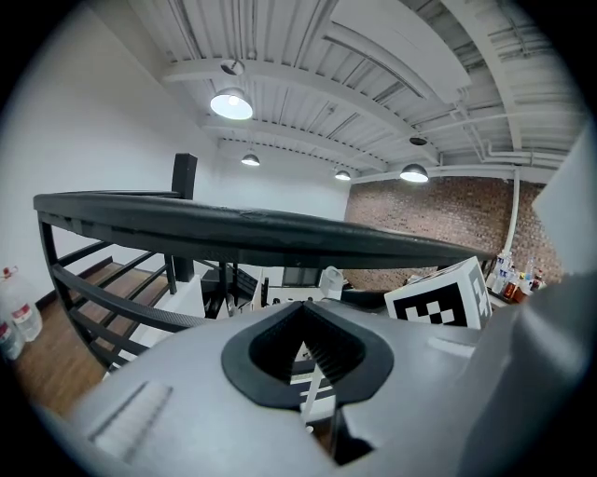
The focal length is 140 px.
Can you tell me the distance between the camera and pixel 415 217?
3.081 m

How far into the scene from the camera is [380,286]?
3.984 m

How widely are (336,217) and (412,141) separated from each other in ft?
15.005

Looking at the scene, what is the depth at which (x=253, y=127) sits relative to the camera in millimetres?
2898

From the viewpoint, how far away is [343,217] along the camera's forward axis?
20.675 feet

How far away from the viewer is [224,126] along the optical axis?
2703 mm

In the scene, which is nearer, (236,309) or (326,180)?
(236,309)

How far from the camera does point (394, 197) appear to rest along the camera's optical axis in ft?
12.489

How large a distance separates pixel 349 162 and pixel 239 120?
4.185 metres

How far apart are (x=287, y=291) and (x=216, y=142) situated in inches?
259.00

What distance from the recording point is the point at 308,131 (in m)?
3.262

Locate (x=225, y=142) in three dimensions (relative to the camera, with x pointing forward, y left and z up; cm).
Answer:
(413.6, 265.5, 337.6)

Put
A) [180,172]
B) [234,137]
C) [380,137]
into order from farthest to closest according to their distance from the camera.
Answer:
1. [234,137]
2. [380,137]
3. [180,172]

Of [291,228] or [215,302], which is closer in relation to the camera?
[291,228]

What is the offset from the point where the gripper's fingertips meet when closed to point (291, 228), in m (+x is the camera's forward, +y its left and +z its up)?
(0.071, 0.019, 0.063)

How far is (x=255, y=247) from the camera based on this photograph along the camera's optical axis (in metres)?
0.180

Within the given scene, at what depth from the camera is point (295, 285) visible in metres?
6.754

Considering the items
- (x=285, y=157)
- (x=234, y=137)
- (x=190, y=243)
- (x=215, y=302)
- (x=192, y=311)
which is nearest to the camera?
(x=190, y=243)

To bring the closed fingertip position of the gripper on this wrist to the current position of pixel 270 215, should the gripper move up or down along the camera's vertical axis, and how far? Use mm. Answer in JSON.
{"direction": "up", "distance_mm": 80}

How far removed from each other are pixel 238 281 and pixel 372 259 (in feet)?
16.837

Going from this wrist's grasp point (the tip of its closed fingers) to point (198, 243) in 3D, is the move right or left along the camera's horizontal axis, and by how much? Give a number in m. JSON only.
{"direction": "left", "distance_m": 0.140}

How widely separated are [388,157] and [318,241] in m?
5.125

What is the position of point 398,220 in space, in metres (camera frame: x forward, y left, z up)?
(3.610, -2.891, 0.467)

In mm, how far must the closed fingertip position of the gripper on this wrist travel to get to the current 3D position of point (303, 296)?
6460

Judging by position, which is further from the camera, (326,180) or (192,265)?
(326,180)

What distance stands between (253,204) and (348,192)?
4.144 metres

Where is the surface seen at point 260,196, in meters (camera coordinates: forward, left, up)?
(5.039, 1.452, 1.503)
